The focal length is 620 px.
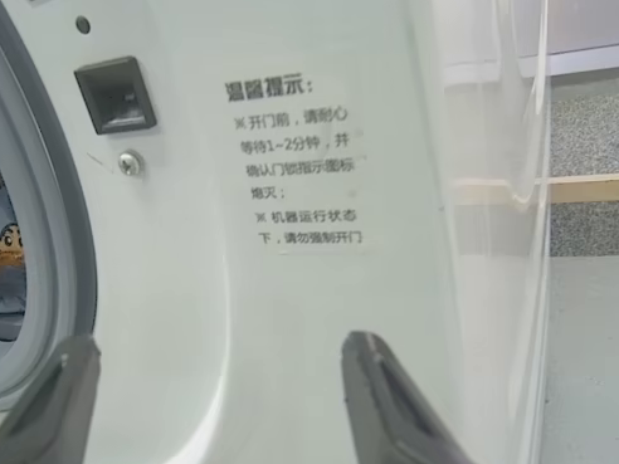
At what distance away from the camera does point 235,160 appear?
0.157 metres

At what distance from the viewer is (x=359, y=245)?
0.522ft

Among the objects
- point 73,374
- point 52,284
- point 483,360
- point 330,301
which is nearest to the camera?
point 73,374

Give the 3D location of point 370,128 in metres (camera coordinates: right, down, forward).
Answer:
(0.013, -0.023, 0.142)

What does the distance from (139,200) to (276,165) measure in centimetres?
6.5

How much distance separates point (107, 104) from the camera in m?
0.182

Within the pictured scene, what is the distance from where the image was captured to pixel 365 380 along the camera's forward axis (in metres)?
0.099

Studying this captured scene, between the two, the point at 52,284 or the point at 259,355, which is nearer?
the point at 259,355

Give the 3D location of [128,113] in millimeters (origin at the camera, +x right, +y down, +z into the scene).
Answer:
(-54, -36, 181)

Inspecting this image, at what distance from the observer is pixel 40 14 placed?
0.174 m

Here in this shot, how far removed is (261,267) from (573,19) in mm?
954

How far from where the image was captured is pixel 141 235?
20.6 cm

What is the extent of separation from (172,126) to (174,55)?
0.032 meters

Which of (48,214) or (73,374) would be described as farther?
(48,214)

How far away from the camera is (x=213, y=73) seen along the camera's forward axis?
0.480 feet

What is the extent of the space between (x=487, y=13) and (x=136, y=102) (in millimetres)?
107

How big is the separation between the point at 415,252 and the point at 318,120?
40 millimetres

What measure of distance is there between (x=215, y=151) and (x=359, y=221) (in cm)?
4.0

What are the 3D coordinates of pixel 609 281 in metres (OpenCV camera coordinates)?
(0.334, 0.056, 0.748)

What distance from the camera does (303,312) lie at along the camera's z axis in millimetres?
177

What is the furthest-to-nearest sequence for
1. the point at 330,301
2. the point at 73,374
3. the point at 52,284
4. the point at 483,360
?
the point at 52,284, the point at 483,360, the point at 330,301, the point at 73,374

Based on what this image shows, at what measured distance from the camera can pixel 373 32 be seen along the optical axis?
0.430 feet
